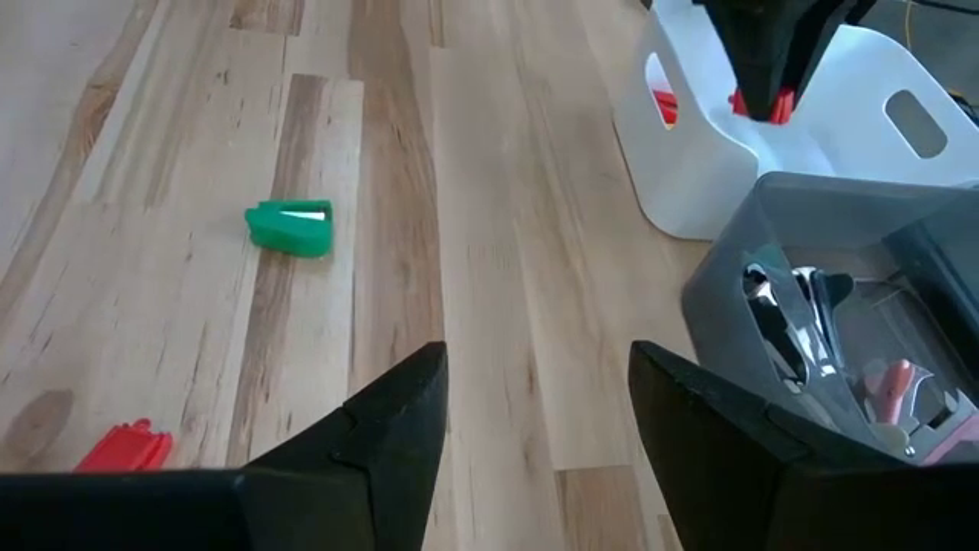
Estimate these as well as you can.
**in the picture, is the small green stapler at (291, 227) down or up relative to the grey bin at (809, 331)?**
Up

**The grey bin at (809, 331) is the destination. Which way should the small red stapler at (124, 449) be pushed: left or right?**
Right

**Which direction, right or left, gets the small green stapler at (291, 227) over to the small red stapler at (124, 449)?**
Left

**Compared with 10 mm, is the small green stapler at (291, 227) narrower? Reply YES or NO.**
NO

**From what you can see on screen, is the small green stapler at (291, 227) up or down from the small red stapler at (124, 449)?**
Up

